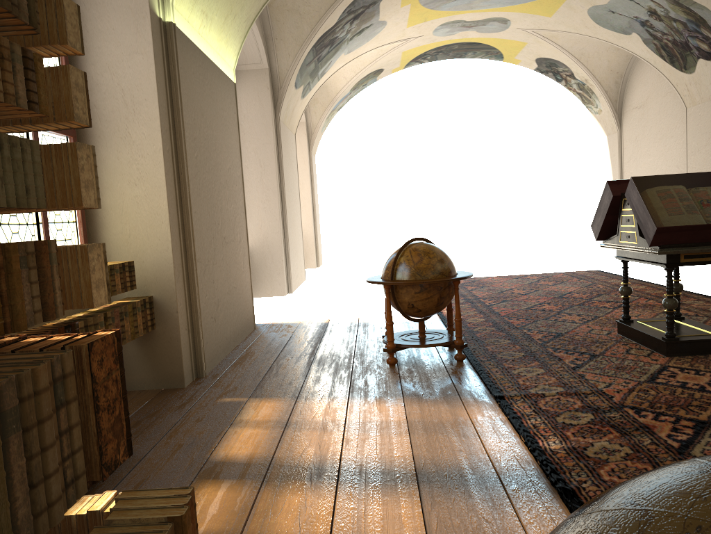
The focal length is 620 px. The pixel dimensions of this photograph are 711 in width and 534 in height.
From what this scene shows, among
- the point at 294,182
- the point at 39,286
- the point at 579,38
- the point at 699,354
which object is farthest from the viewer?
the point at 579,38

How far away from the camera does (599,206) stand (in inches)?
303

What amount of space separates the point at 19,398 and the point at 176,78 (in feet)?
18.0

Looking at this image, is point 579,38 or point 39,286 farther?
point 579,38

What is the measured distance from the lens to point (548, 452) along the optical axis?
425cm

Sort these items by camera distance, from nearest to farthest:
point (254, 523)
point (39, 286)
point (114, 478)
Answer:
1. point (39, 286)
2. point (254, 523)
3. point (114, 478)

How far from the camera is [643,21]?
1607 centimetres

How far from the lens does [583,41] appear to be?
65.0 ft

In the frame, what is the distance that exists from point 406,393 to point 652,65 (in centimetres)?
1589

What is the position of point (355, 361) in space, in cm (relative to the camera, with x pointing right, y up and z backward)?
(0, -99, -745)

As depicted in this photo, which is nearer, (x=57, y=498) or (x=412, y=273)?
(x=57, y=498)

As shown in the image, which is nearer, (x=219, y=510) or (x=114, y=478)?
(x=219, y=510)

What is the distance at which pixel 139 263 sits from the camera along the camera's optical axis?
6.60 m

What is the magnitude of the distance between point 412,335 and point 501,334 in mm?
1446

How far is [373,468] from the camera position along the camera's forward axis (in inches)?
167

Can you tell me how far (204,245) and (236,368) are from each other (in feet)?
5.07

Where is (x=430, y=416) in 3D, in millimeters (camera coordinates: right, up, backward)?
(635, -1168, -5236)

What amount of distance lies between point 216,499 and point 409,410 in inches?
80.8

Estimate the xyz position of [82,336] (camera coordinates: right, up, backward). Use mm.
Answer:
(-1229, -256, -2776)

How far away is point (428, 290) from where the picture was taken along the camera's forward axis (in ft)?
22.9

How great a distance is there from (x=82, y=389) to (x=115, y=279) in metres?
3.45

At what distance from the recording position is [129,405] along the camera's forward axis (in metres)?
6.19

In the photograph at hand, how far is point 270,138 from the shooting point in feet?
46.6
